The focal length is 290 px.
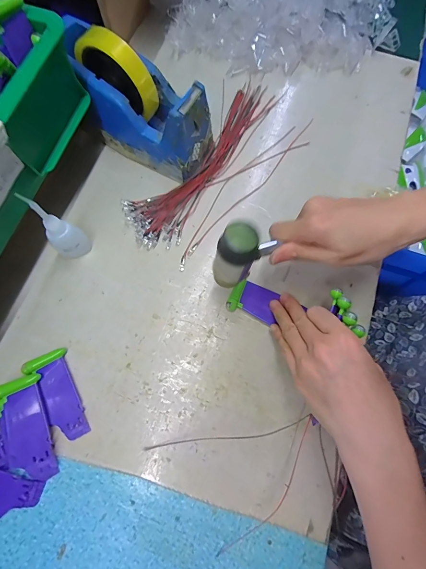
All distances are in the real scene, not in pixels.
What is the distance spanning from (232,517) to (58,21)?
0.47 m

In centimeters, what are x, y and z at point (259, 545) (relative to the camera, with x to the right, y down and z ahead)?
(4.2, 23.6, 26.3)

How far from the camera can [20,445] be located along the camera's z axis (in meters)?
0.28

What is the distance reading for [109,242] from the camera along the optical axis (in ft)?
1.15

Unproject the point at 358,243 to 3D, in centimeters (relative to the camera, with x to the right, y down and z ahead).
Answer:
(12.3, -3.5, 24.4)

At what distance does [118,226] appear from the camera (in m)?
0.36

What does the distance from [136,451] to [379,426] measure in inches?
8.59

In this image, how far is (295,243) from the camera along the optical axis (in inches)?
10.38

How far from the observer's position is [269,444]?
289mm

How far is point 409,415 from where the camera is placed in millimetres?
296

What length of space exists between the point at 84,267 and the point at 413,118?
25.54 inches

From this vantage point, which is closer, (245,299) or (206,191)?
(245,299)

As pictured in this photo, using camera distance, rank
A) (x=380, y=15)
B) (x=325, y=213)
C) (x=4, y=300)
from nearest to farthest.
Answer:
(x=325, y=213), (x=4, y=300), (x=380, y=15)

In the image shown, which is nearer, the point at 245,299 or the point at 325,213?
the point at 325,213

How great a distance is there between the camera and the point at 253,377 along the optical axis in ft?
1.01

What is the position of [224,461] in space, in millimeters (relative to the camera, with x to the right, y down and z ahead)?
(11, 174, 285)

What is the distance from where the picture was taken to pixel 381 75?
0.43 meters

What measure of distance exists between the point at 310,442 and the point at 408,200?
24.3 cm

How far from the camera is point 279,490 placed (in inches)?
10.94

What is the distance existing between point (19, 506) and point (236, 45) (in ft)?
2.00

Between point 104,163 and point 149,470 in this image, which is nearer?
point 149,470

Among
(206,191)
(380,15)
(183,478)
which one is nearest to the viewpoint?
(183,478)

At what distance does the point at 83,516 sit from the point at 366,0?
779mm
